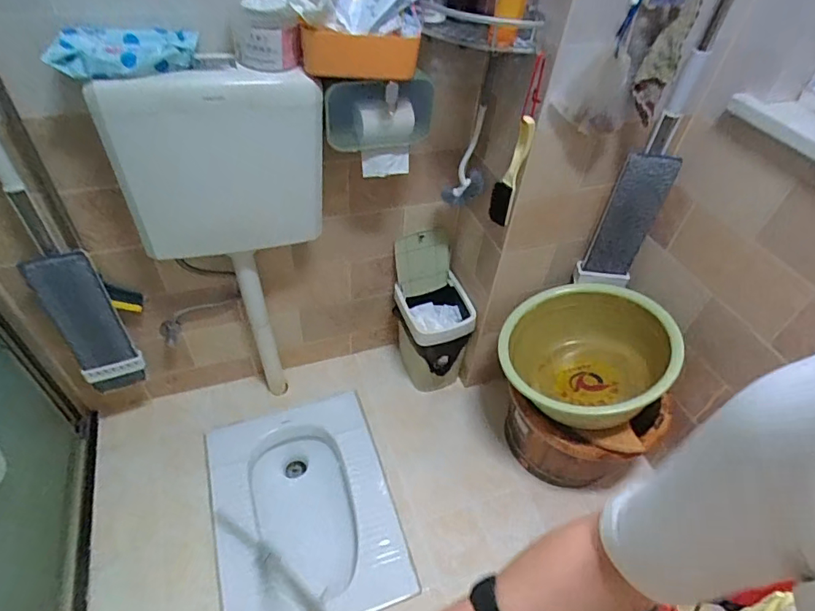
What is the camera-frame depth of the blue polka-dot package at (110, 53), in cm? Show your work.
Edges: (42, 53), (196, 53)
Real size parallel to the image plane ≈ 23.9 cm
Size in the image = 196 - 42 = 154 px
Focal length ≈ 480 px
Distance from the camera = focal length × real size / size in the image = 480 × 23.9 / 154 = 74.5 cm
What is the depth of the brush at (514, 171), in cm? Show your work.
Edges: (529, 115), (493, 222)
Real size parallel to the image plane ≈ 23.2 cm
Size in the image = √((529 - 493)² + (222 - 115)²) = 113 px
Distance from the camera = focal length × real size / size in the image = 480 × 23.2 / 113 = 98.5 cm
